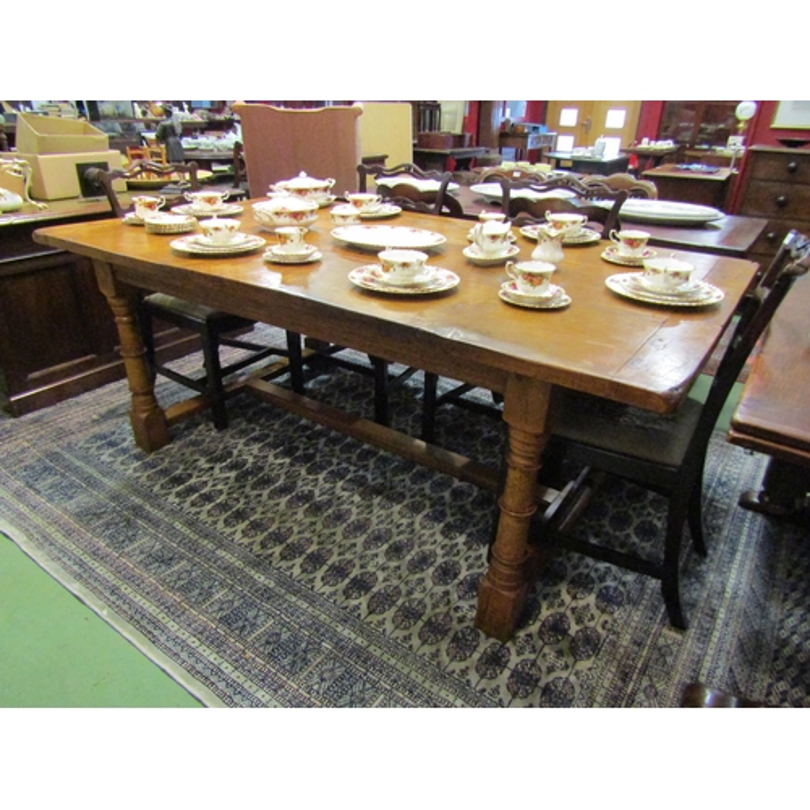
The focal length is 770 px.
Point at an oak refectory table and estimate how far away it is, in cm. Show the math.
Pixel: (430, 344)
Opposite edges: (36, 237), (682, 397)
Span in the image = sqrt((682 - 36)^2 + (397 - 237)^2) = 666 px
Real span ≈ 158.3 cm
Depth = focal length * real span / span in the image = 770 * 158.3 / 666 = 183.0 cm
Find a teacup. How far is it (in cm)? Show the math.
Pixel: (532, 276)
Opposite edges: (506, 268), (549, 282)
Span in the image = sqrt((549 - 506)^2 + (282 - 268)^2) = 45 px
Real span ≈ 11.0 cm
Depth = focal length * real span / span in the image = 770 * 11.0 / 45 = 188.2 cm
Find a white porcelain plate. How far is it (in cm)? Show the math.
Pixel: (387, 237)
Opposite edges: (332, 234), (446, 240)
Span in the image = sqrt((446 - 332)^2 + (240 - 234)^2) = 114 px
Real span ≈ 34.3 cm
Depth = focal length * real span / span in the image = 770 * 34.3 / 114 = 231.7 cm
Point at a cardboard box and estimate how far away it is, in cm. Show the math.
Pixel: (57, 135)
Opposite edges: (17, 132), (109, 141)
Span in the image = sqrt((109 - 17)^2 + (141 - 132)^2) = 92 px
Real span ≈ 39.0 cm
Depth = focal length * real span / span in the image = 770 * 39.0 / 92 = 326.4 cm
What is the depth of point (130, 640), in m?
1.968
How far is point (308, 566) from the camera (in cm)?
220.1
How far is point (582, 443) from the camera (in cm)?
188.0
